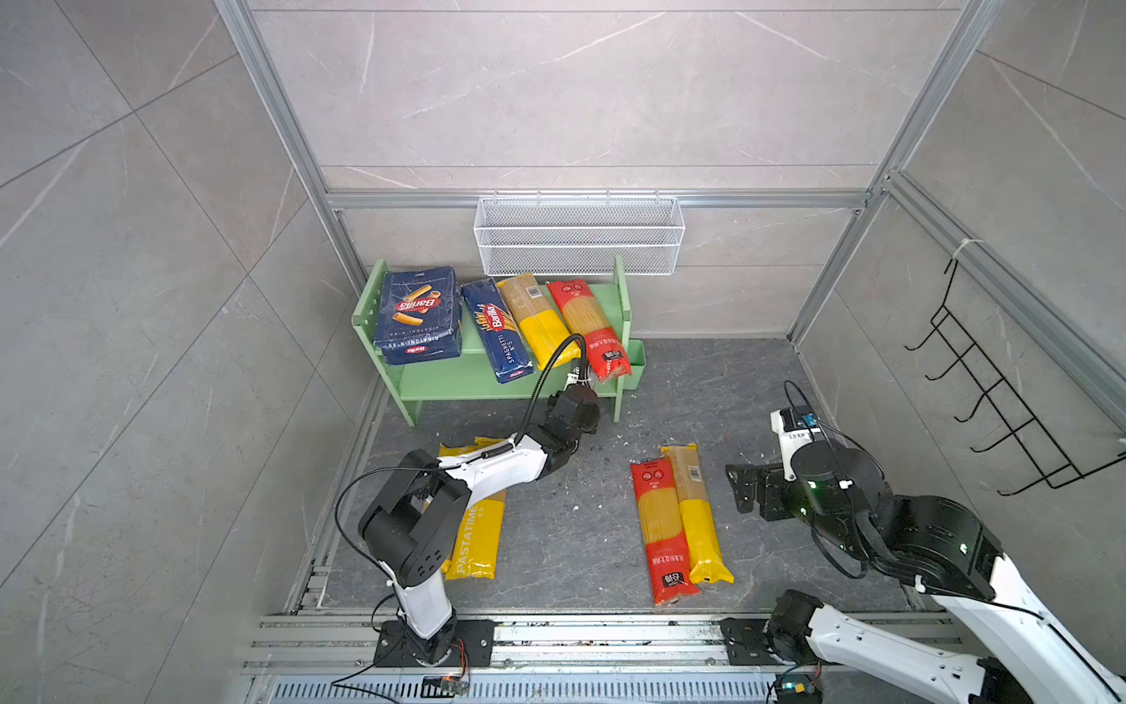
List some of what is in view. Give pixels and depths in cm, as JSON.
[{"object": "white wire mesh basket", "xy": [508, 243], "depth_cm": 95.2}, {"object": "black wire hook rack", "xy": [1058, 470], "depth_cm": 59.1}]
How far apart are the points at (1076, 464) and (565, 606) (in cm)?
79.3
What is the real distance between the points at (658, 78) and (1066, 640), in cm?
90.7
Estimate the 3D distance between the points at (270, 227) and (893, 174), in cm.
122.9
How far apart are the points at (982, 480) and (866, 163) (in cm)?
64.8
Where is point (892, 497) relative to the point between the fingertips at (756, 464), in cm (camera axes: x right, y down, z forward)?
5.1, -1.0, -20.8
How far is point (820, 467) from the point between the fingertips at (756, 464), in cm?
21.9
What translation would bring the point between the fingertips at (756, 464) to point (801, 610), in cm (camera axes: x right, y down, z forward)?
7.4, 22.7, 1.0
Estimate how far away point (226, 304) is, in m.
0.692
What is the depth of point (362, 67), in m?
0.756
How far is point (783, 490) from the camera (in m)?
0.545
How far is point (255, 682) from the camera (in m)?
0.723
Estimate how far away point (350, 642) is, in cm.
76.4
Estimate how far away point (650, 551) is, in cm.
83.9
